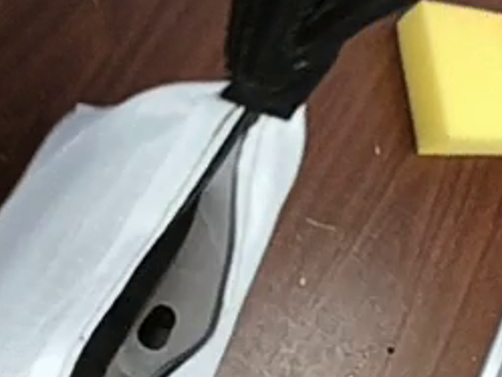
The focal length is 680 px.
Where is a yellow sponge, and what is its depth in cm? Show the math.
Location: (468, 91)
Edges: (452, 4), (479, 155)
Size in the image = sqrt((479 - 452)^2 + (155 - 4)^2) = 153 px
Real size ≈ 8.8 cm
Distance from the camera = focal length * real size / size in the image = 680 * 8.8 / 153 = 39.1 cm
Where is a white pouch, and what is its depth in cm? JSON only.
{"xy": [136, 222], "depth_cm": 20.3}
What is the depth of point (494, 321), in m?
0.36
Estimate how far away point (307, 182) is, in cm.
33.8
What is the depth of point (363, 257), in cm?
33.9
